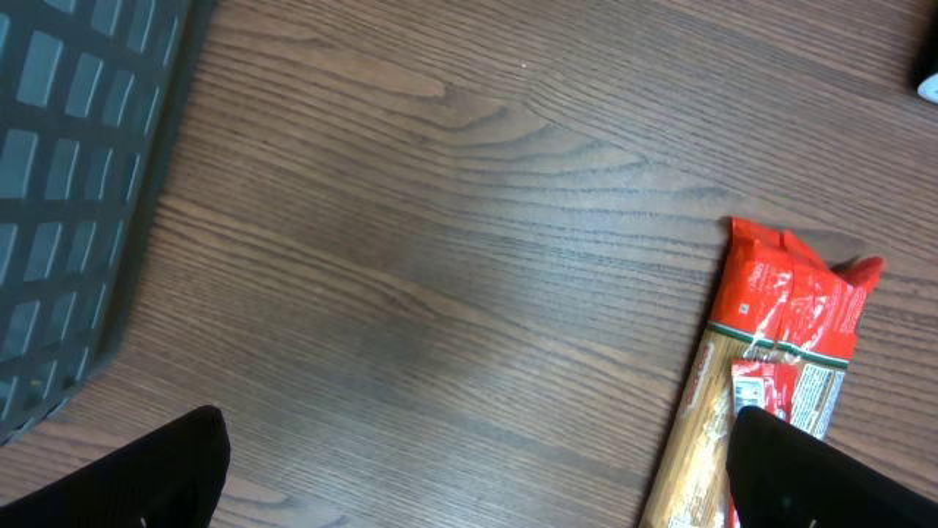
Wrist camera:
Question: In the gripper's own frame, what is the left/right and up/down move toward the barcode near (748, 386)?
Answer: Right 15.8 centimeters and down 10.8 centimeters.

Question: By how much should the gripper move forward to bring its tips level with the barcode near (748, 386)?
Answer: 14.1 centimeters.

